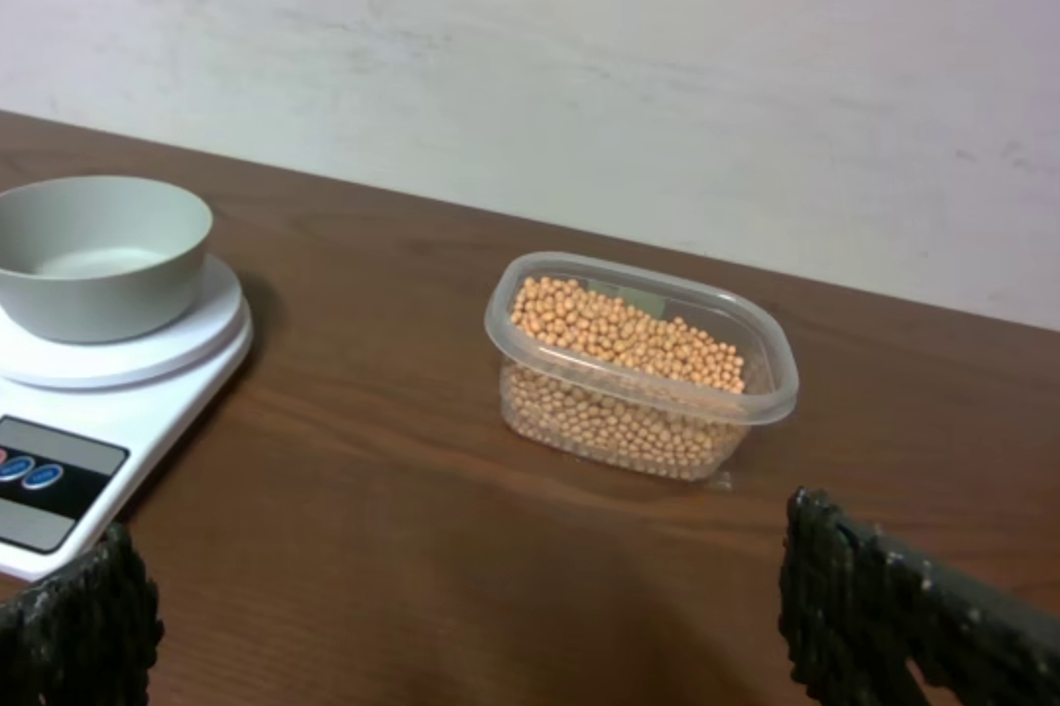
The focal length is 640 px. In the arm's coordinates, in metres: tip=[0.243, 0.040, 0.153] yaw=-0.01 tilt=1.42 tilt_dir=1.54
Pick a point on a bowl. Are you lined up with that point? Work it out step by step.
Bowl: at (83, 246)
Spot straight below the gripper: below the image
Error right in the image ≈ -0.207 m
Error up in the image ≈ 0.289 m
Image right, in the arm's axes = (cos(yaw), sin(yaw)) = (cos(-0.01), sin(-0.01)) = (1.000, -0.010)
Image up, in the arm's axes = (-sin(yaw), cos(yaw)) = (0.010, 1.000)
Move = error right × image right + error up × image up = -0.207 × (1.000, -0.010) + 0.289 × (0.010, 1.000) = (-0.204, 0.291) m
Goal = tip + move = (0.243, 0.040) + (-0.204, 0.291) = (0.039, 0.331) m
Length of the move = √((-0.204)² + 0.291²) = 0.355 m
Lined up (within 0.02 m)? 0.355 ≥ 0.02, so no
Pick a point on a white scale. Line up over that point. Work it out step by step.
White scale: at (4, 431)
Spot straight below the gripper: below the image
Error right in the image ≈ -0.188 m
Error up in the image ≈ 0.162 m
Image right, in the arm's axes = (cos(yaw), sin(yaw)) = (cos(-0.01), sin(-0.01)) = (1.000, -0.010)
Image up, in the arm's axes = (-sin(yaw), cos(yaw)) = (0.010, 1.000)
Move = error right × image right + error up × image up = -0.188 × (1.000, -0.010) + 0.162 × (0.010, 1.000) = (-0.186, 0.164) m
Goal = tip + move = (0.243, 0.040) + (-0.186, 0.164) = (0.057, 0.204) m
Length of the move = √((-0.186)² + 0.164²) = 0.248 m
Already lined up (within 0.02 m)? 0.248 ≥ 0.02, so no
